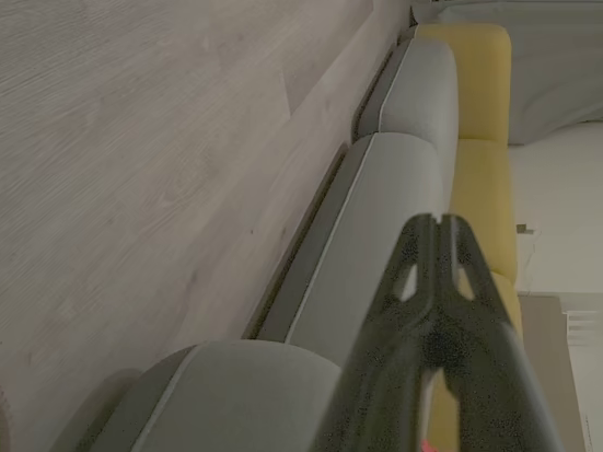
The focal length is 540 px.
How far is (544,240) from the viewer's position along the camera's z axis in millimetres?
2706

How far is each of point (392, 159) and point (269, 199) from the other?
55.6cm

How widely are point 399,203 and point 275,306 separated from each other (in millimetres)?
485

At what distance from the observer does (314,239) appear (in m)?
1.44

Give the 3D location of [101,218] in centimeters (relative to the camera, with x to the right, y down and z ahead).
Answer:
(-26.2, -1.4, 81.5)

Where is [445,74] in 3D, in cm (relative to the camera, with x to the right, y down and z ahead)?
(65.9, -71.6, 241.2)

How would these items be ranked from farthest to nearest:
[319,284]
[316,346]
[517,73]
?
1. [517,73]
2. [319,284]
3. [316,346]

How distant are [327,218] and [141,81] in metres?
0.74

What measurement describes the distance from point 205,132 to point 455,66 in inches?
88.21

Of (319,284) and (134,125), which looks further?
(319,284)

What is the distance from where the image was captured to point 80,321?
79.4cm

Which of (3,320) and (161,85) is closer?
(3,320)

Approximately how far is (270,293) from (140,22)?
73.3 centimetres

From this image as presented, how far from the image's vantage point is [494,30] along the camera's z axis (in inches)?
112.51

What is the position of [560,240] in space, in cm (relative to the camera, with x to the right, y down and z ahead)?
(137.2, 9.4, 268.5)

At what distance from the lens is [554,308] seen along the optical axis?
90.43 inches

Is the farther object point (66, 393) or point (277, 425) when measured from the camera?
point (66, 393)

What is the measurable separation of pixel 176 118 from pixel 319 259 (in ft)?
1.75

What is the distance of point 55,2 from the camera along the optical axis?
0.70 metres

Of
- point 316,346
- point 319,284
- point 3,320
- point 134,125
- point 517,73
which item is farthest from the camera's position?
point 517,73

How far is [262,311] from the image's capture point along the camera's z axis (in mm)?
1350

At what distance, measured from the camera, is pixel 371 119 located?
80.76 inches

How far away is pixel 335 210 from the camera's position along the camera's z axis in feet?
5.05
